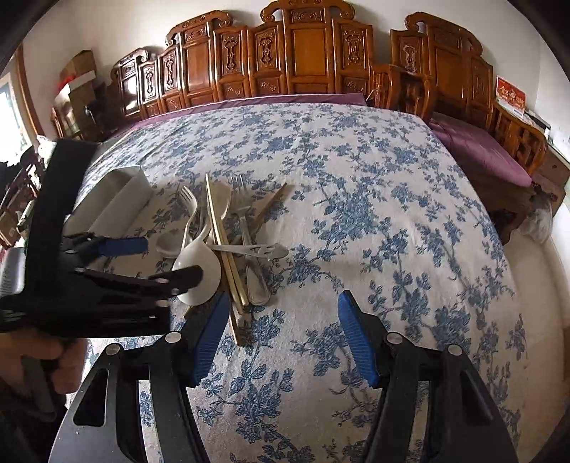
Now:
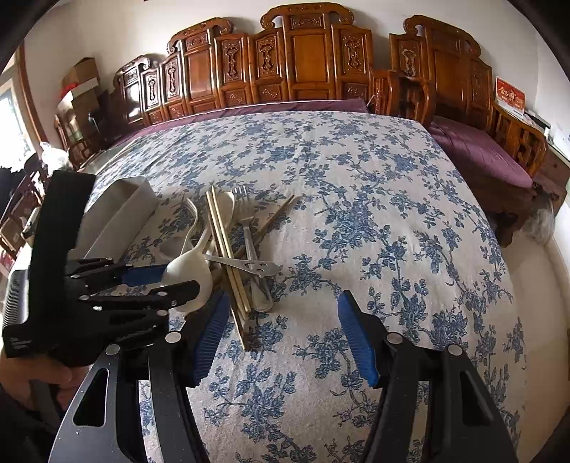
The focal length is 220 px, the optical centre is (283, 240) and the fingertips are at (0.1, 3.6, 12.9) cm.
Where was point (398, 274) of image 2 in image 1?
[400, 267]
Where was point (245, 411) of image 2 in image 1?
[240, 410]
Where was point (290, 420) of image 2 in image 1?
[287, 420]
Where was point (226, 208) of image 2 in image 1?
[222, 197]
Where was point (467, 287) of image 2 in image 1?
[470, 282]
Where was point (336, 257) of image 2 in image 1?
[335, 248]
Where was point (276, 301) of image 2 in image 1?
[273, 293]
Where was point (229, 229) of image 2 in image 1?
[225, 219]
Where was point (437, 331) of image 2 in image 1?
[440, 327]
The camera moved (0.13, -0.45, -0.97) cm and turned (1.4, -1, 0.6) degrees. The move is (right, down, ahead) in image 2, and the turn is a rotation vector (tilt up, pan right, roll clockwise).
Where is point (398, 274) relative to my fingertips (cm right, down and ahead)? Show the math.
In image 1: (400, 267)
Lens distortion: too large to triangulate
Depth by eye ≈ 20.4 cm
Right of the camera ≈ 11.9 cm
Down from the camera ≈ 3.5 cm
From the fingertips = (right, down, depth) - fingertips = (11.9, 3.5, 20.4) - (0.1, 3.6, 12.9) = (11.8, -0.1, 7.5) cm
If I closed now, would that point be between the fingertips? no
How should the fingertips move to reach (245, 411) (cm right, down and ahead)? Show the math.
In image 1: (240, 410)
Lens distortion: too large to triangulate
Depth by eye ≈ 13.6 cm
Right of the camera ≈ -3.1 cm
Down from the camera ≈ 13.9 cm
From the fingertips = (right, down, depth) - fingertips = (-3.1, 13.9, 13.6) - (0.1, 3.6, 12.9) = (-3.2, 10.3, 0.7) cm
If I closed now, would that point be between the fingertips? no
